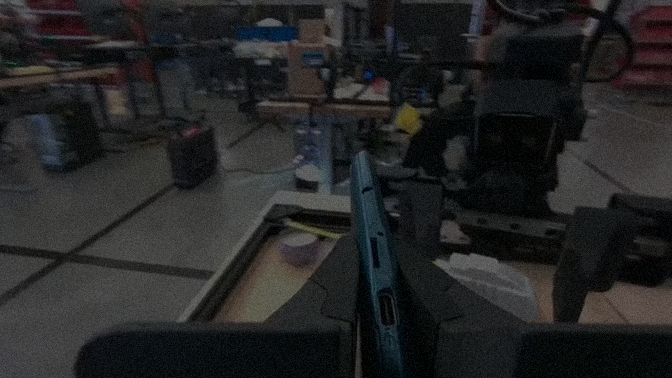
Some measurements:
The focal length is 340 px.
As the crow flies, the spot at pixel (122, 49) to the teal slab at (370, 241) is 425 centimeters.
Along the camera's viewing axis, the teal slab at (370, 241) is 9 centimeters out.
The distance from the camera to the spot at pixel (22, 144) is 322 centimeters.
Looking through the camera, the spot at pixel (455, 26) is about 391 centimeters away.
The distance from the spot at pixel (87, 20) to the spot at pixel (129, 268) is 278 centimeters.
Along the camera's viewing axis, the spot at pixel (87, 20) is 317 centimeters out.
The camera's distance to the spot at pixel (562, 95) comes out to 21 centimeters.
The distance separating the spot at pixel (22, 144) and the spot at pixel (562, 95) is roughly 438 centimeters.
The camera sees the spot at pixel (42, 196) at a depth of 248 centimeters.
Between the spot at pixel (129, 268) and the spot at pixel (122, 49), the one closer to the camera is the spot at pixel (129, 268).
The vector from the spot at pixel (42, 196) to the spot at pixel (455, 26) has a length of 429 centimeters.
